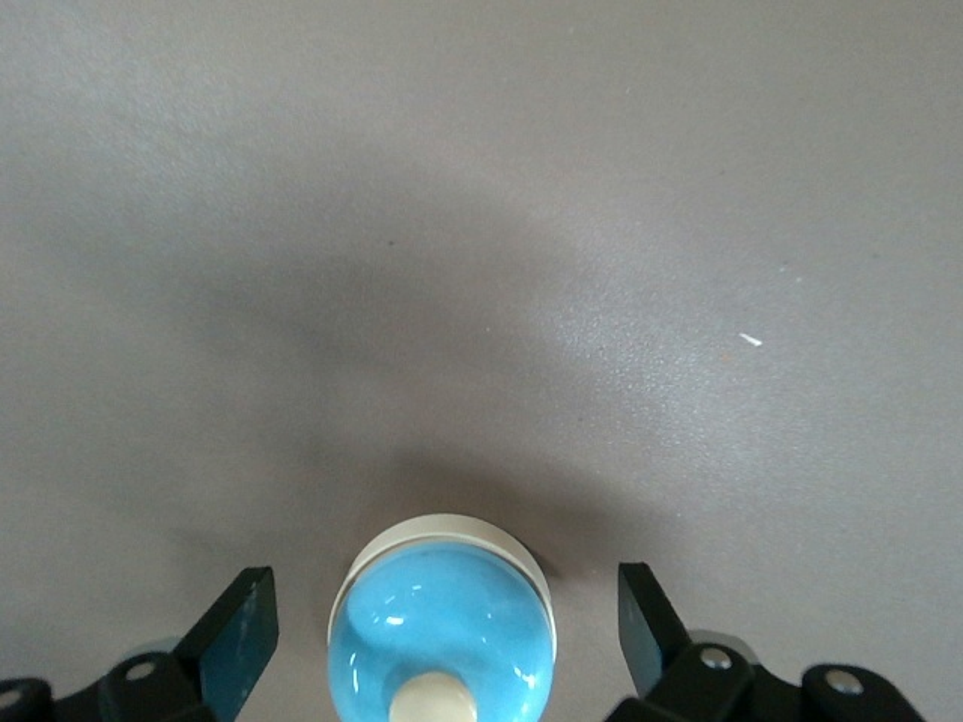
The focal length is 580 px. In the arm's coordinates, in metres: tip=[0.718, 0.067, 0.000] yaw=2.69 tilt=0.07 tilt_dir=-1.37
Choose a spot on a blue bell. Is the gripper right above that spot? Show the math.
Blue bell: pixel (441, 617)
Going straight down, the gripper lands at: (446, 575)
Error right in the image: about 0.002 m
Error up in the image: about 0.004 m
Image right, in the arm's axes = (cos(yaw), sin(yaw)) = (cos(2.69), sin(2.69)) = (-0.900, 0.436)
Image up, in the arm's axes = (-sin(yaw), cos(yaw)) = (-0.436, -0.900)
Move = error right * image right + error up * image up = 0.002 * (-0.900, 0.436) + 0.004 * (-0.436, -0.900) = (-0.004, -0.003) m
Target = tip + move = (0.718, 0.067) + (-0.004, -0.003) = (0.714, 0.064) m
Length of the move = sqrt((-0.004)^2 + (-0.003)^2) = 0.005 m
Lined up (within 0.02 m)? 0.005 < 0.02, so yes
